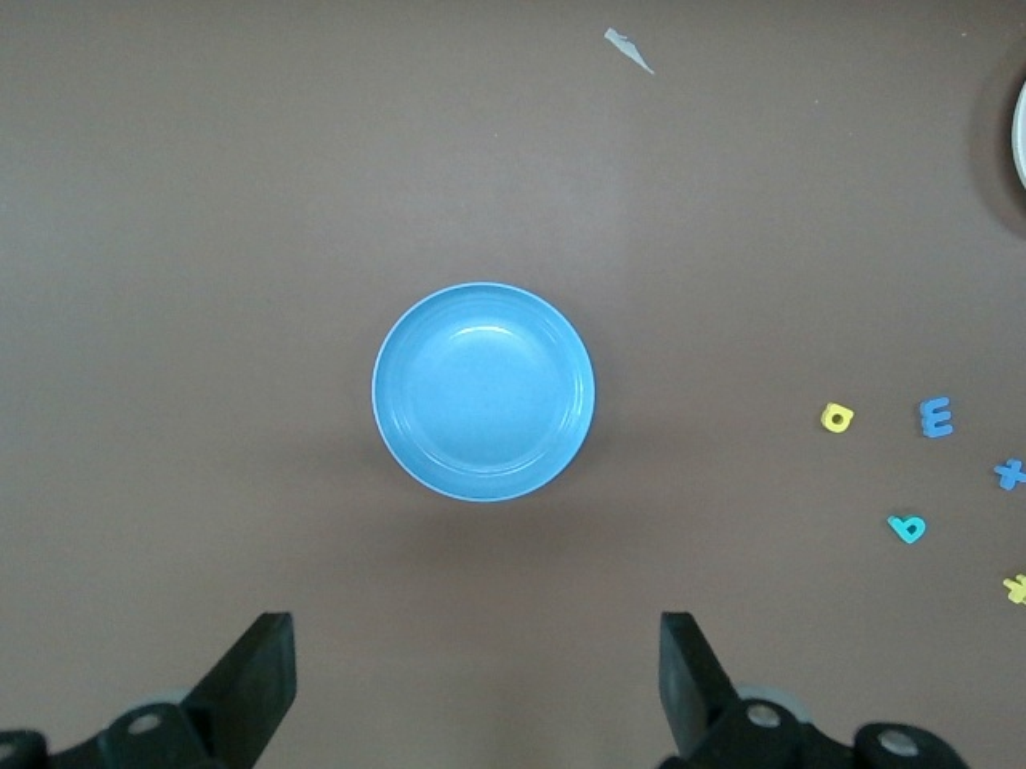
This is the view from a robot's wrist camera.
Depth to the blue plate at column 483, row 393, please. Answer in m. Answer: 0.57 meters or so.
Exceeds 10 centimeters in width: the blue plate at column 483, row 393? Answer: Yes
